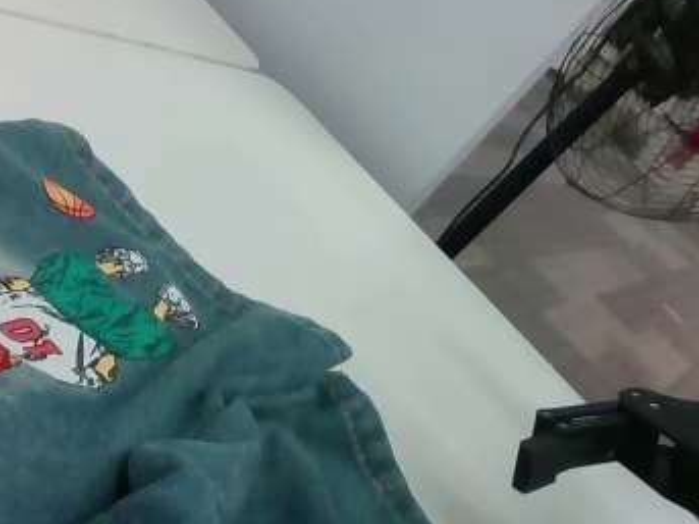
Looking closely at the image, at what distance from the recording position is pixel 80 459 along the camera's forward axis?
34.8 cm

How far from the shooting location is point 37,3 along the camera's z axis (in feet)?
2.31

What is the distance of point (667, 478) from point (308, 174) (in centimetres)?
39.2

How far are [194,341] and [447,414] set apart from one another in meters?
0.25

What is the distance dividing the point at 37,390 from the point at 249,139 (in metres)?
0.45

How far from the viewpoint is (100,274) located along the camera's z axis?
1.429 feet

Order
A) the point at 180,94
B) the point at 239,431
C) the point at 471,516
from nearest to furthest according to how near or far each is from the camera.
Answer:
the point at 239,431, the point at 471,516, the point at 180,94

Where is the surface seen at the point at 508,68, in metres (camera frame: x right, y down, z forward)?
(0.119, -0.146, 0.960)

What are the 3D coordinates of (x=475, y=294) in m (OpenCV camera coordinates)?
(0.088, 0.023, 0.873)

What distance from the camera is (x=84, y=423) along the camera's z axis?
0.36 metres

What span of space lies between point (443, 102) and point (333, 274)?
0.31 m

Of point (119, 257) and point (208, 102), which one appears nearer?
point (119, 257)

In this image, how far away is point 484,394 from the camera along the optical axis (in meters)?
0.73

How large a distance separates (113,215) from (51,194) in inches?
1.27

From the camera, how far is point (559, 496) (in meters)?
0.69

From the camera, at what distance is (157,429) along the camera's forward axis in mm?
382

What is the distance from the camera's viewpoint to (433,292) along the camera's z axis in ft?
2.66

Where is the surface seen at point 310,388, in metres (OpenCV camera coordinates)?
(-0.014, 0.047, 0.455)

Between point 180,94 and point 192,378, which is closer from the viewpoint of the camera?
point 192,378

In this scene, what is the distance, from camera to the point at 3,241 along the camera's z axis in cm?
40.9

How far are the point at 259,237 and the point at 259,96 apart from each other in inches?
9.05

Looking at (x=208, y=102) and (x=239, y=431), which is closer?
(x=239, y=431)

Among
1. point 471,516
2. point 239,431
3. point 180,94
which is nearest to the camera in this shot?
point 239,431
